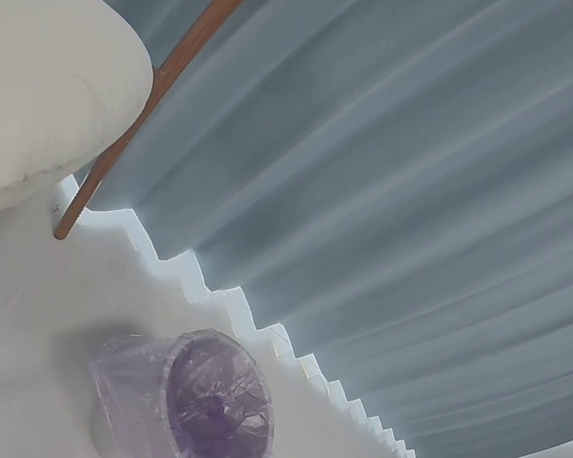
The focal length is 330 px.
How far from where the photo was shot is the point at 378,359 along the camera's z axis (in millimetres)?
1114

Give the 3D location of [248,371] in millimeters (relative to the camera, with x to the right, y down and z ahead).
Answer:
(-51, 220, 484)

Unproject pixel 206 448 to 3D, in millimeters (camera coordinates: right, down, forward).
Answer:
(-105, 337, 424)

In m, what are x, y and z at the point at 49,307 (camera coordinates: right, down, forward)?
(-0.414, 0.122, 0.467)

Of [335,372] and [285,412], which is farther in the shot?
[335,372]

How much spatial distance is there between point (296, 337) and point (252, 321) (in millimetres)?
167

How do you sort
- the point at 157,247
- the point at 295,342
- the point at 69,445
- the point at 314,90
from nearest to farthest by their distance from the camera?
the point at 69,445 < the point at 314,90 < the point at 157,247 < the point at 295,342

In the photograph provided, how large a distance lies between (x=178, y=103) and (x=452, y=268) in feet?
2.507

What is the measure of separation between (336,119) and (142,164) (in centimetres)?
37.9

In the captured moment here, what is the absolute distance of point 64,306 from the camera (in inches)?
19.47

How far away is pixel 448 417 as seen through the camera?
4.357ft

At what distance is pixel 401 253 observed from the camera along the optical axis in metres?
0.806

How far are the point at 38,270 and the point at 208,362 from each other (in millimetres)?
369

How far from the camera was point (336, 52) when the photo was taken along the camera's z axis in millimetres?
588

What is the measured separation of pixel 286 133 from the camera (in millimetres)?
628

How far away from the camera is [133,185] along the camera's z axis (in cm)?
69.2

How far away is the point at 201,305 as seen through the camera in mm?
836

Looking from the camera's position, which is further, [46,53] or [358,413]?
[358,413]

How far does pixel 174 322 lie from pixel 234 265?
0.207m

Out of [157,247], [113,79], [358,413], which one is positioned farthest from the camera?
[358,413]

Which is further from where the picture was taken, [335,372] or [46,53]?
[335,372]

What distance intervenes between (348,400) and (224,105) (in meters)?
1.206

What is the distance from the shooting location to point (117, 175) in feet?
2.044
